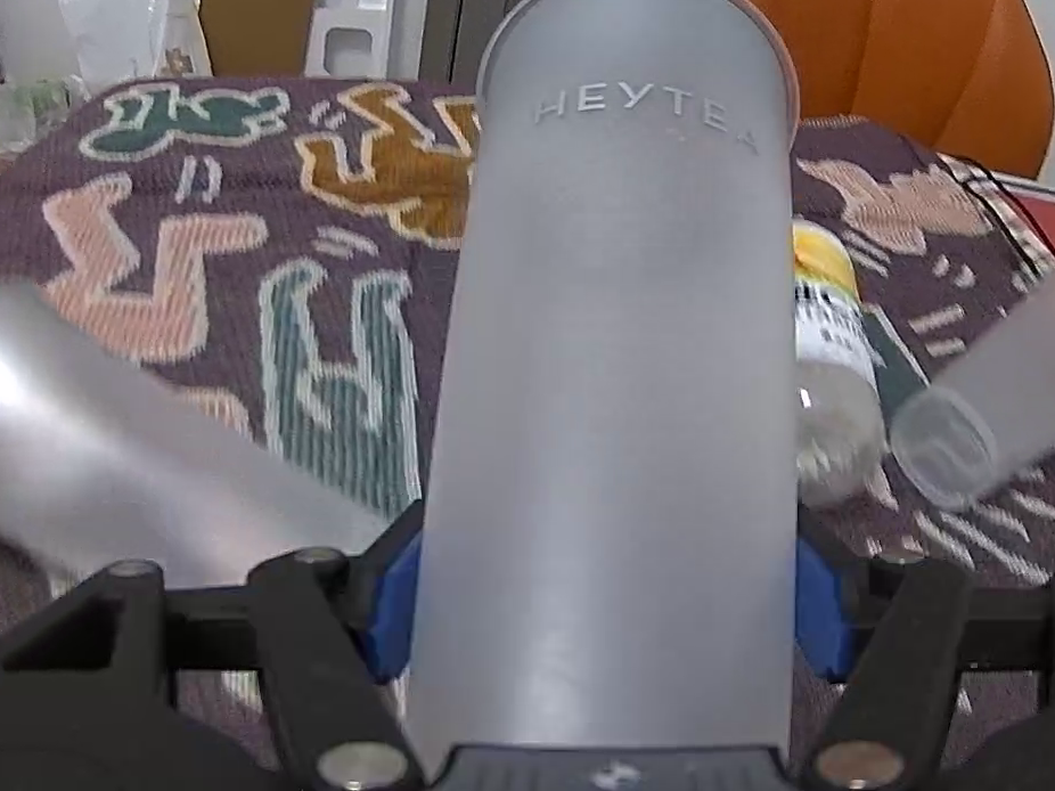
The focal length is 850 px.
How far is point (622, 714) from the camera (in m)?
0.095
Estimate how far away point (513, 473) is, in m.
0.115
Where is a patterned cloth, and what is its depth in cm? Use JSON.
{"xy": [258, 242], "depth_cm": 38.8}
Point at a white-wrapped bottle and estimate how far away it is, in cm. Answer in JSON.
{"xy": [840, 407], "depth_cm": 31.0}
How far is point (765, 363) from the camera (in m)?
0.130
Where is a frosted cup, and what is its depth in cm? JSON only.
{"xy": [606, 565], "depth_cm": 10.5}
